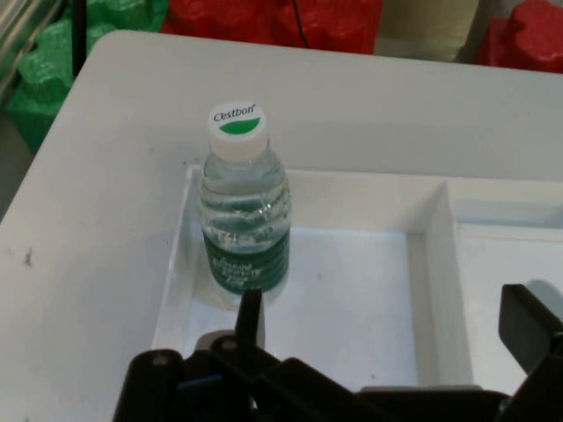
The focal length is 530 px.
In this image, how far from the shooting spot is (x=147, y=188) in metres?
0.491

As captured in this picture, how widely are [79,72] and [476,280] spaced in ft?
1.671

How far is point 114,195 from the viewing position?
487mm

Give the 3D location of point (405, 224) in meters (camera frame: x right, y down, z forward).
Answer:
(0.104, 0.012, 0.447)

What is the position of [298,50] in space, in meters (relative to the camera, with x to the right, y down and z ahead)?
(0.018, -0.178, 0.593)

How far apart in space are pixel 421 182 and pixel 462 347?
0.124 metres

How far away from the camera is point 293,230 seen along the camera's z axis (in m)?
0.461

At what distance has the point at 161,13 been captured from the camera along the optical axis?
77.2 centimetres

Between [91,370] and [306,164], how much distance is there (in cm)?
25.6

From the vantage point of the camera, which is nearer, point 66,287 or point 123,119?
point 66,287

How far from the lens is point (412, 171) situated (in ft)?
1.641

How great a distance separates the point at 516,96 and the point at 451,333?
12.05 inches

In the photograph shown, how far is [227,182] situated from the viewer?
11.75 inches

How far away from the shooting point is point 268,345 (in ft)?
1.328

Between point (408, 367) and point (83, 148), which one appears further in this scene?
point (83, 148)

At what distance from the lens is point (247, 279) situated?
36.7 centimetres
